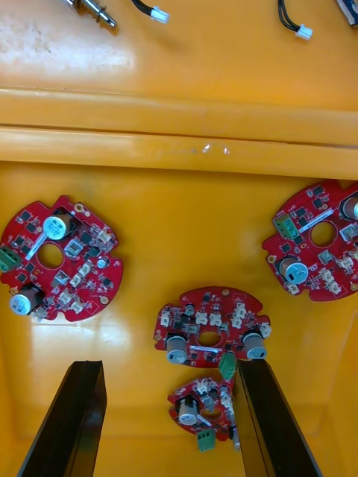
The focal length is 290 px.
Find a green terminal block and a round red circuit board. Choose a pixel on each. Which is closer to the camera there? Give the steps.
Green terminal block: at (205, 440), depth: about 28.0 cm
Round red circuit board: at (231, 315), depth: about 22.9 cm
Comparison: 22.9 < 28.0
Closer to the camera: round red circuit board
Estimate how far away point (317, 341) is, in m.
0.26
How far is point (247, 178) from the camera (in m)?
0.21
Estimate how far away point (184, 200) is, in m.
0.21
